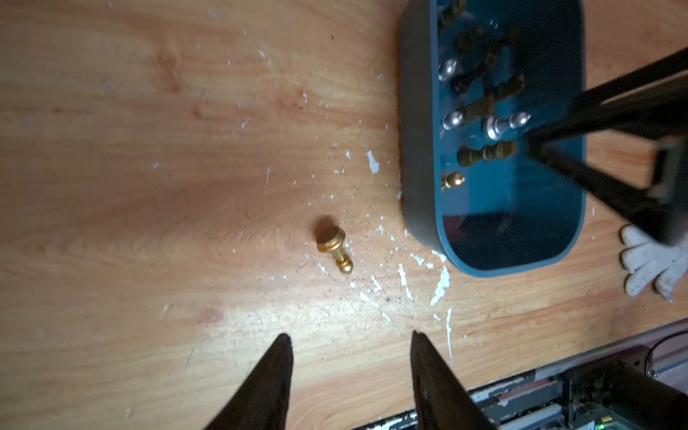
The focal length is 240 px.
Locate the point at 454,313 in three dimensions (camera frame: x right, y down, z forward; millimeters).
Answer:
(113, 104, 255)

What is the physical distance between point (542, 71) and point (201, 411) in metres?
0.415

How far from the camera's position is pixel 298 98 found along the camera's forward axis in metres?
0.199

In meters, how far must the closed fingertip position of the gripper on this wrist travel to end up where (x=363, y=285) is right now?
0.128

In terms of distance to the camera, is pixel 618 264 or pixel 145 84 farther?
pixel 618 264

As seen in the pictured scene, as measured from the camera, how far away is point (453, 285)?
25.4 centimetres

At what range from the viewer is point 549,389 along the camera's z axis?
312 mm

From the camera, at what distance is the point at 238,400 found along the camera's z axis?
2.49 inches

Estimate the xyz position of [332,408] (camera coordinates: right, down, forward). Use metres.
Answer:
(-0.014, 0.168, 0.215)

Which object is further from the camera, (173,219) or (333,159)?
(333,159)

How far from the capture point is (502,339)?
0.916ft

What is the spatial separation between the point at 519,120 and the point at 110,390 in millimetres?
384

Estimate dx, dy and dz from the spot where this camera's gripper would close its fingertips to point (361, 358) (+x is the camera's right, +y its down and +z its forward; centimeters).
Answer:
(1.3, 8.0, 12.8)

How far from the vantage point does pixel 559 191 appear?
232mm

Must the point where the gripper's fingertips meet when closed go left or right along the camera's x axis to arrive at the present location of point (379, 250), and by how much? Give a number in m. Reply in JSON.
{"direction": "right", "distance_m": 0.030}

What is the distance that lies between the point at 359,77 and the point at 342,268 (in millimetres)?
158

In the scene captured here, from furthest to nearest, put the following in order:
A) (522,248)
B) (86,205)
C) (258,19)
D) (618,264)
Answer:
(618,264) → (522,248) → (258,19) → (86,205)

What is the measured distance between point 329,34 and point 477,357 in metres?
0.340

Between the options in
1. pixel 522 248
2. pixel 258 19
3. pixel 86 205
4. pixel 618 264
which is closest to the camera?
pixel 86 205

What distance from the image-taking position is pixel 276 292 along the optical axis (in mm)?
197

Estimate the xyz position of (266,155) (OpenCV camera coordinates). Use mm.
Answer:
(-64, -39, 192)

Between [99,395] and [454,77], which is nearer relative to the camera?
[99,395]

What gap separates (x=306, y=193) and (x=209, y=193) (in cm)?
7.2

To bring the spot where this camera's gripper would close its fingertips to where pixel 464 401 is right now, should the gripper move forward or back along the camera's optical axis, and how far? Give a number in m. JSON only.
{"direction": "back", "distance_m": 0.033}

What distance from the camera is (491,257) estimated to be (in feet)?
0.700

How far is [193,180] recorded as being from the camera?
17.6 centimetres

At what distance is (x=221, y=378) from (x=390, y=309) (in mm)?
150
